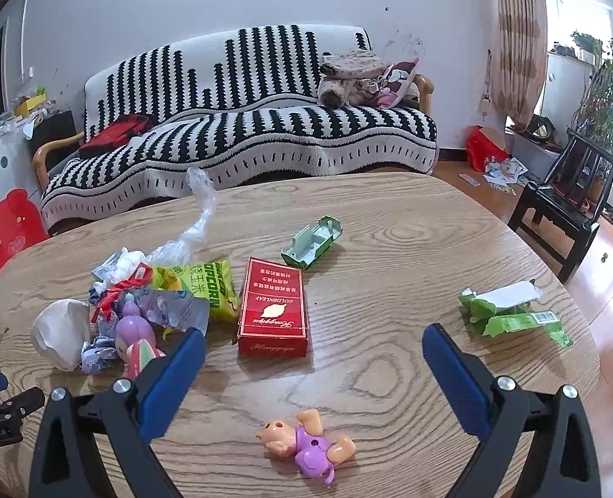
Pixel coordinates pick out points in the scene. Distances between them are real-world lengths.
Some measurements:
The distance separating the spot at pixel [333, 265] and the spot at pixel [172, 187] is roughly 69.2 centimetres.
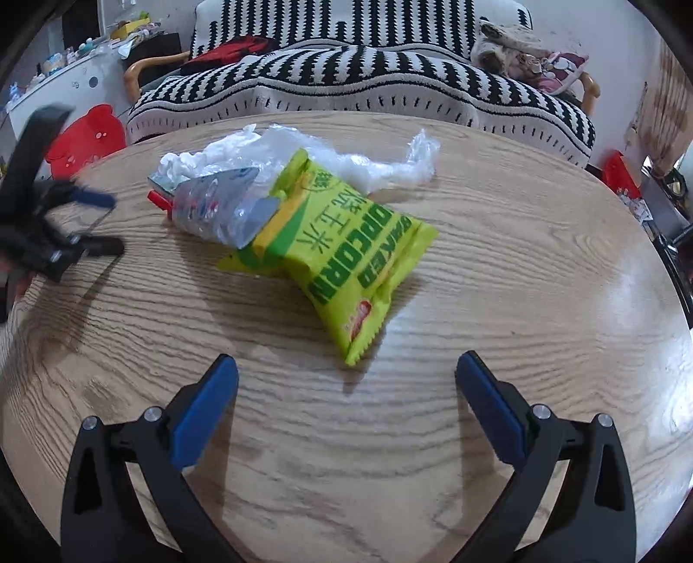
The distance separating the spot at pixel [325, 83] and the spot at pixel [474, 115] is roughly 38.5 centimetres.
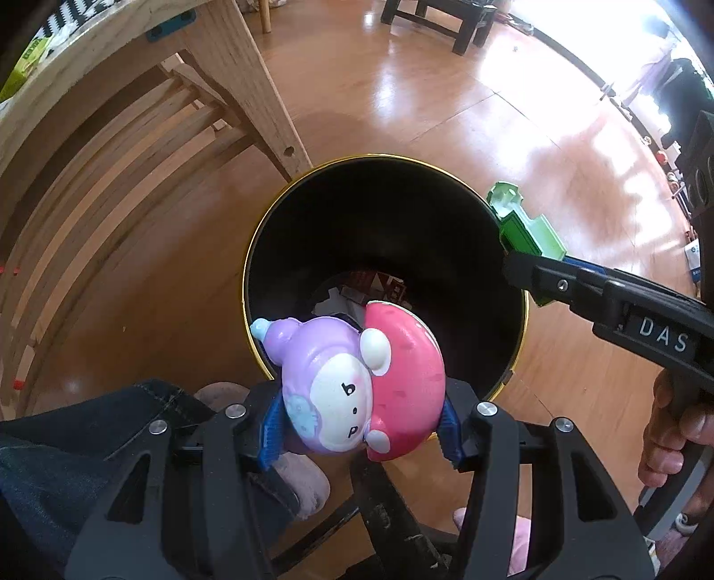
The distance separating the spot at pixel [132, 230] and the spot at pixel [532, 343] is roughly 70.1 centimetres.
